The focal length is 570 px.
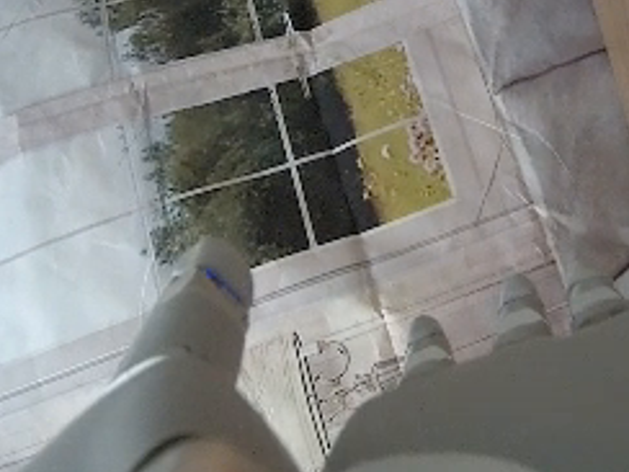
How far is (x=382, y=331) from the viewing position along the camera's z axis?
1.572 ft

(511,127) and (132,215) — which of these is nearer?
(511,127)

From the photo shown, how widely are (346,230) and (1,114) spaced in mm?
318

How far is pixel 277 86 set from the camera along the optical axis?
21.20 inches

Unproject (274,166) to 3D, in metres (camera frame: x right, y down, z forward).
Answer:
(-0.030, -0.058, 0.523)

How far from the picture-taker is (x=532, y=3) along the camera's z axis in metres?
0.484

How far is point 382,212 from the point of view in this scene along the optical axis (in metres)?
0.495

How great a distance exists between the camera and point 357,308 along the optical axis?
48.5 centimetres

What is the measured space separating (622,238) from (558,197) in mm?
66

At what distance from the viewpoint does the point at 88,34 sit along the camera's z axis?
22.50 inches

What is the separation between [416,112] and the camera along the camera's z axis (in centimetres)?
50.2

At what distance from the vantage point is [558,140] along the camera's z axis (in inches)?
18.41

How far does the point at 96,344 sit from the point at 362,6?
0.354 meters

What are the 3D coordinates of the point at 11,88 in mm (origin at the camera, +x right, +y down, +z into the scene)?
(-257, -122, 570)

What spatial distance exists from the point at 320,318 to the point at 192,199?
14.6 cm

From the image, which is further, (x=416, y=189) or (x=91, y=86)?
(x=91, y=86)

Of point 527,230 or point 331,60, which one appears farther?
point 331,60

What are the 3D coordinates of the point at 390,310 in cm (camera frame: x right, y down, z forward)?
(6.7, 5.7, 48.0)

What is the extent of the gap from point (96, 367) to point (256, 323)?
13.4 cm

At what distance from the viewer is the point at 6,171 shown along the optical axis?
0.565 meters

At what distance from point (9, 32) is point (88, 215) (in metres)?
0.183
